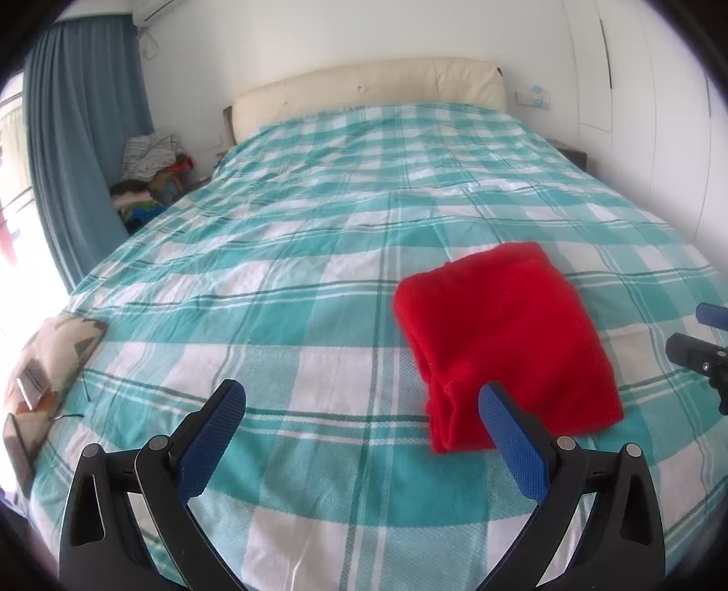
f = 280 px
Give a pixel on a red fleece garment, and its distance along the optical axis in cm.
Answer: (x=505, y=336), 22.2 cm
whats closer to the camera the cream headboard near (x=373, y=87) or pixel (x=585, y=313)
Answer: pixel (x=585, y=313)
